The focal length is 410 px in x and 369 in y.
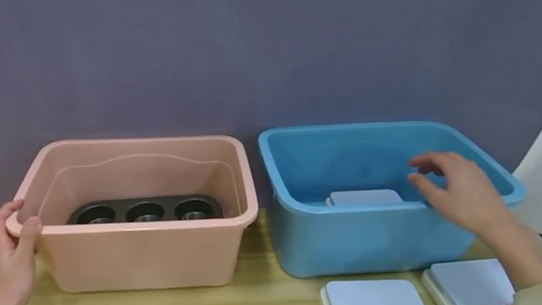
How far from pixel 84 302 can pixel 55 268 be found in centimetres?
7.3

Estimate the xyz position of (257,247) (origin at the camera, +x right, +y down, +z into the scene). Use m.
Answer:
(-0.023, 0.178, 0.694)

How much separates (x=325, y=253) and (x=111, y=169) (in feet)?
1.207

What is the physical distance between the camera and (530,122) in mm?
723

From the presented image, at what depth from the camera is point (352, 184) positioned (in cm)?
78.5

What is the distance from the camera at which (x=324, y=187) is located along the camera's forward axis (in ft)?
2.515

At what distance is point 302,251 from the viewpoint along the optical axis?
0.620m

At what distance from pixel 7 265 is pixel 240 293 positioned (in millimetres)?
322

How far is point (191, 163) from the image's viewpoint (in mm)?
677

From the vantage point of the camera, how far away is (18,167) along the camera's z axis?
0.638m

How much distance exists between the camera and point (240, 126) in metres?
0.661

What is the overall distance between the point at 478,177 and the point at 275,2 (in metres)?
0.337

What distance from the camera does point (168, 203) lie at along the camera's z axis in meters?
0.693

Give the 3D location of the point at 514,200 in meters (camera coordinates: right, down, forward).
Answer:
(0.309, 0.070, 0.589)

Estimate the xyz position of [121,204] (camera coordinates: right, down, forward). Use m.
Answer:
(-0.261, 0.101, 0.690)

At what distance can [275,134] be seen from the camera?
26.42 inches

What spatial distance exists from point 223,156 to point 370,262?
0.294m
